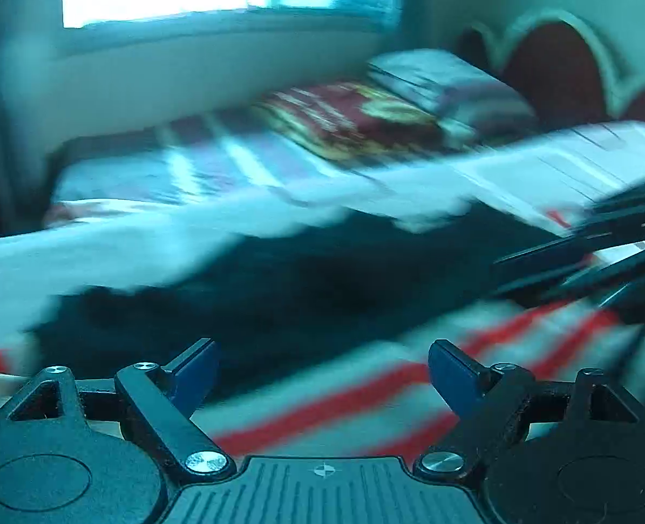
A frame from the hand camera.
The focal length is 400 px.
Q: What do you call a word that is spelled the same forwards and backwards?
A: A word spelled the same in both directions is called a palindrome.
Q: Can you measure the point seen at (x=55, y=265) to the point seen at (x=455, y=87) in centimeters? A rough figure will do. Say it as you would aloud.
A: one hundred fifty centimetres
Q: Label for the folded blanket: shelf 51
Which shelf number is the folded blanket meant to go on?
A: The folded blanket goes on shelf 51.
Q: Okay, the point seen at (x=455, y=87) versus the red patterned pillow seen at (x=358, y=124): which one's closer to the camera?
A: the red patterned pillow
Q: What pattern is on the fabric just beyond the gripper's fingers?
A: Red and white stripes
Q: Which one is more distant from the lens: the point seen at (x=55, y=265) or the red headboard seen at (x=563, y=65)?
A: the red headboard
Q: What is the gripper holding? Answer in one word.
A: Nothing
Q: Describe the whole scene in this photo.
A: A robot gripper is seen from its wrist camera above pale fabric with coloured markings, where a large dark, jagged shape lies across the middle. Behind it is a bed area with pillows below a bright window, and a curved headboard stands at the upper right. The picture is blurry and has a blue-green tint.
